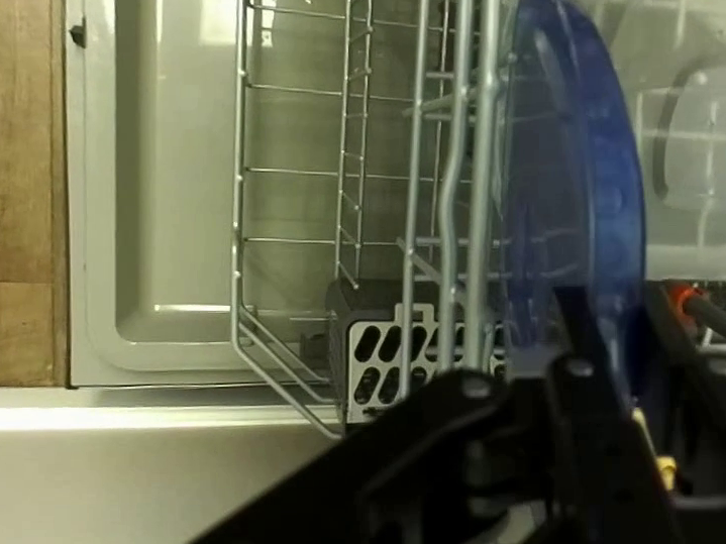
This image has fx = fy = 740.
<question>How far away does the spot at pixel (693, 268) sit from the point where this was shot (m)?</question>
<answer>About 0.293 m</answer>
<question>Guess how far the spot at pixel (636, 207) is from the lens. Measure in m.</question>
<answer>About 0.157 m</answer>
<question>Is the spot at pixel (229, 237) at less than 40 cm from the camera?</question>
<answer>No</answer>
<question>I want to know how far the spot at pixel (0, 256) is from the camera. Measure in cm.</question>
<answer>About 82.8 cm</answer>
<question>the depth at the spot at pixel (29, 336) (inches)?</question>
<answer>About 33.3 in</answer>
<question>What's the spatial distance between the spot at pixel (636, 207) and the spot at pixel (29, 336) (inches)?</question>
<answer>About 31.6 in</answer>
